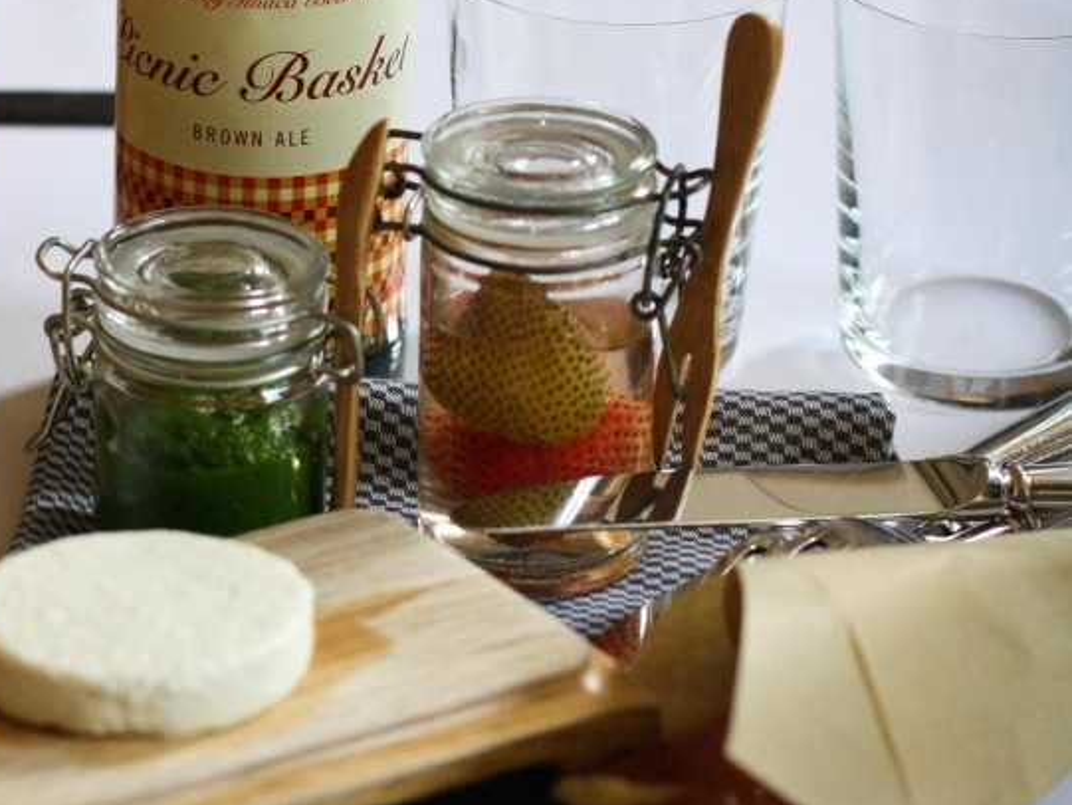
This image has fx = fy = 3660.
nearer of the round white cheese at x=137, y=633 and the beer bottle label at x=262, y=60 = round white cheese
depth at the small glass jar at x=534, y=324 (m) = 0.681
lens-to-drinking glass at x=956, y=155 distance (m) = 0.776
true distance the beer bottle label at x=262, y=60 to the round white cheese at x=137, y=633 (m) = 0.150
the jar lid at x=539, y=183 span (m) = 0.043
the small glass jar at x=534, y=324 breadth (m) = 0.043
